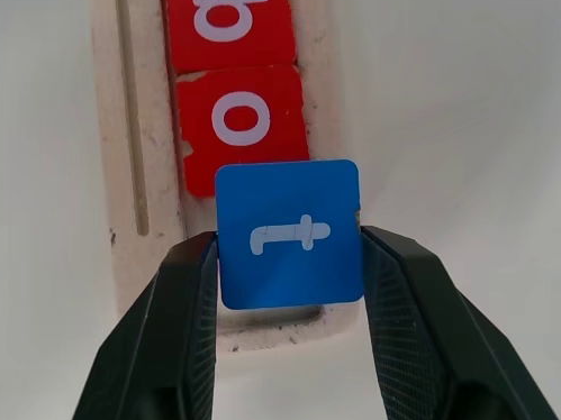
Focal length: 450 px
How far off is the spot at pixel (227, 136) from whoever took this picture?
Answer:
0.110 metres
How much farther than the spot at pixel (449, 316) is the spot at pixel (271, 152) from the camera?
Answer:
0.045 metres
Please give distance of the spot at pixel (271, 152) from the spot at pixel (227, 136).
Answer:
0.012 metres
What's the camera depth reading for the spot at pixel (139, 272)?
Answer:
0.110 metres
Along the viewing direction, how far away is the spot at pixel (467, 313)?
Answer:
0.066 metres
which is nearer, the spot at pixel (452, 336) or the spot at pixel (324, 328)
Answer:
the spot at pixel (452, 336)
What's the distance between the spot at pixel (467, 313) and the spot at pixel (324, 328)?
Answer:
0.049 metres
